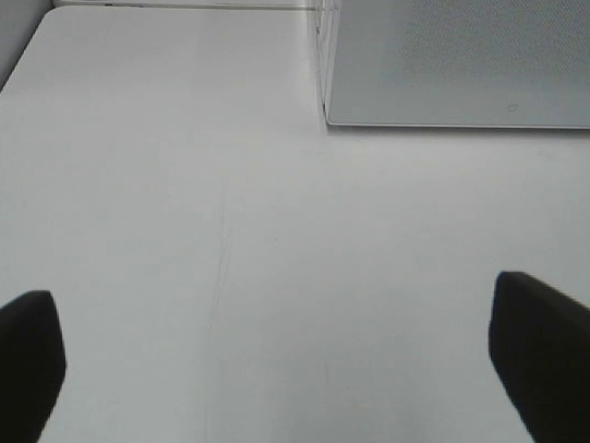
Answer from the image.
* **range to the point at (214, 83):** 59 cm.
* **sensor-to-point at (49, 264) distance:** 43 cm.
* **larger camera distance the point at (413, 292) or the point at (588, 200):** The point at (588, 200).
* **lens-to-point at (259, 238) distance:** 45 cm.
